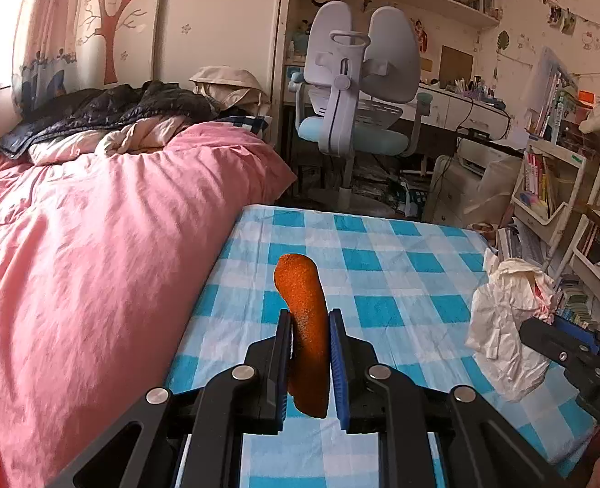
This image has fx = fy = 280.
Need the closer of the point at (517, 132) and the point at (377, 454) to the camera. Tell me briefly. The point at (377, 454) is the nearer one.
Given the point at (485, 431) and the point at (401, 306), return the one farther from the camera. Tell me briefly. The point at (401, 306) is farther.
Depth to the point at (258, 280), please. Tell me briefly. Looks like 0.359 meters.
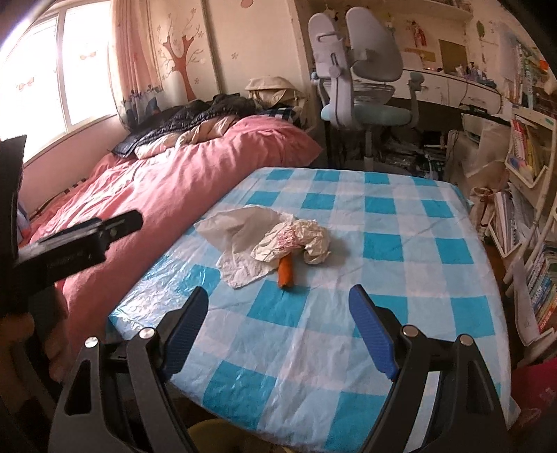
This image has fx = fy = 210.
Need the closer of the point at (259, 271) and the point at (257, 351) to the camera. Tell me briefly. The point at (257, 351) is the nearer one.
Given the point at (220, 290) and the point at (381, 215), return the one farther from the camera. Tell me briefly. The point at (381, 215) is farther.
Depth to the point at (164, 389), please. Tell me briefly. Looks like 0.048 meters.
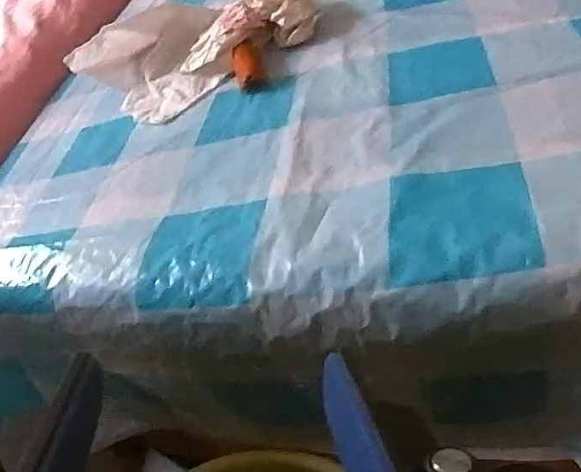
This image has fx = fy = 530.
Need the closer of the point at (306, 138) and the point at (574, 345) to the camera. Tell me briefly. The point at (574, 345) is the nearer one.
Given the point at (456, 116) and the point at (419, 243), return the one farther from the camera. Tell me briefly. The point at (456, 116) is farther.
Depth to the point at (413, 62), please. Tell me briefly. Looks like 0.276 meters.
